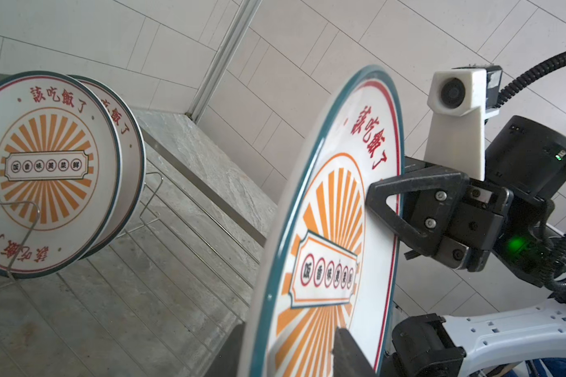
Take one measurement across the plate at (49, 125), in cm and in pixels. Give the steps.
Physical size ~ 17.6 cm
Opposite edges: (47, 72), (50, 272)
Apparent size = sqrt((50 - 47)**2 + (272 - 72)**2) = 200 px
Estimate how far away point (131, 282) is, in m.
0.341
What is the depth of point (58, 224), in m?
0.260
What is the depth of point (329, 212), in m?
0.137
